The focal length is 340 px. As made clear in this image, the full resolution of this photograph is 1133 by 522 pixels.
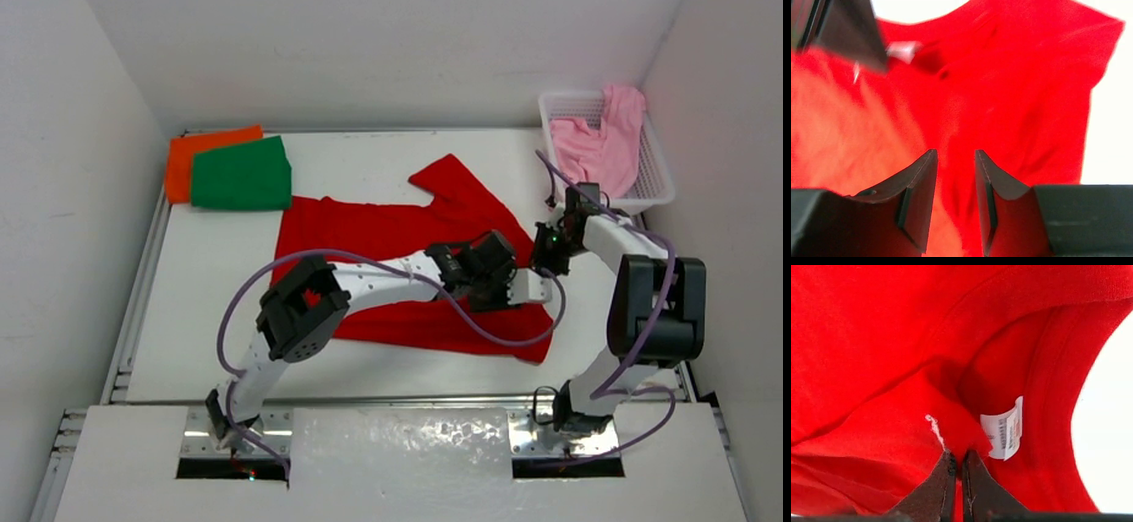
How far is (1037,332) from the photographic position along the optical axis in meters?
0.153

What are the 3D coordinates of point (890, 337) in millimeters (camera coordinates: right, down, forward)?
(-38, -29, 179)

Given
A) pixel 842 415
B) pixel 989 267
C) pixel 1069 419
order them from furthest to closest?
pixel 842 415 > pixel 1069 419 > pixel 989 267

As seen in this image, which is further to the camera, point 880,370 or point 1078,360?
point 880,370

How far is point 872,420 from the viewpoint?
200mm

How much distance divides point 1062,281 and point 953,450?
8.1cm

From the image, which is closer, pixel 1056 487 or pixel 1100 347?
pixel 1100 347

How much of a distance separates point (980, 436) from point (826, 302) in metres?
0.108

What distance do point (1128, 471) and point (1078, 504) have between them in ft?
0.119

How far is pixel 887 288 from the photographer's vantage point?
0.165 m

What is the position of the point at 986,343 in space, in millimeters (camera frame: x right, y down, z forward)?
(11, -23, 159)

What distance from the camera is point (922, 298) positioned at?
163mm

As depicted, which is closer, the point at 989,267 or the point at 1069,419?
the point at 989,267

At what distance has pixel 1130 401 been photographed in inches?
6.17

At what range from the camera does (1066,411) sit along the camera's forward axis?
0.169m

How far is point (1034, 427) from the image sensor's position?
178 mm

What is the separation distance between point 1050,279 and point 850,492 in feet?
0.702

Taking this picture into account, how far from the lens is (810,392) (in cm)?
22.4

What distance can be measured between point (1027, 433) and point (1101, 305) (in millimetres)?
74

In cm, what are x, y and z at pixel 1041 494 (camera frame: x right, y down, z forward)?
(4.7, 6.1, 20.0)

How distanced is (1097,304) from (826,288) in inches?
5.21

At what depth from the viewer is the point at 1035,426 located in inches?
7.00

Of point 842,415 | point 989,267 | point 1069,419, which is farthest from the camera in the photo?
point 842,415
